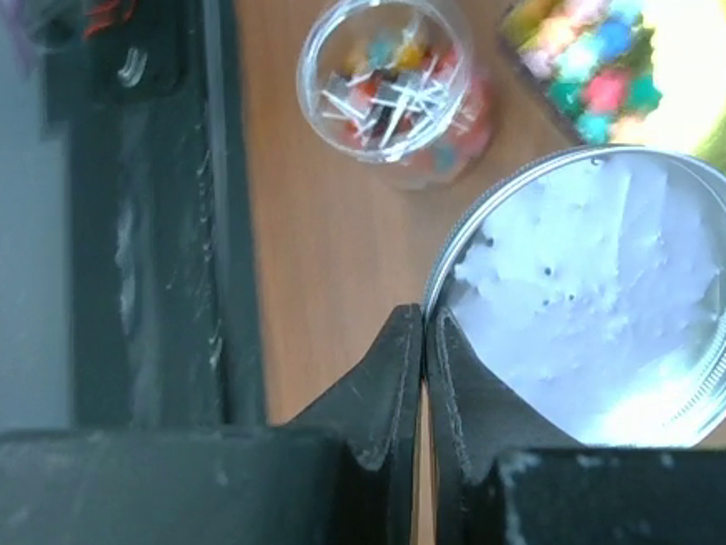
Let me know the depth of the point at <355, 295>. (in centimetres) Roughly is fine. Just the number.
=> 41
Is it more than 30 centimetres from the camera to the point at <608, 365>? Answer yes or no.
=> No
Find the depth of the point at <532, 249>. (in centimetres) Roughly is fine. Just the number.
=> 14
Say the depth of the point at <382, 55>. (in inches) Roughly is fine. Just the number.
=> 14
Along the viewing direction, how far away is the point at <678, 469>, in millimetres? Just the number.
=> 32
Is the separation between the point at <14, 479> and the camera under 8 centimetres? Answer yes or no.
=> Yes
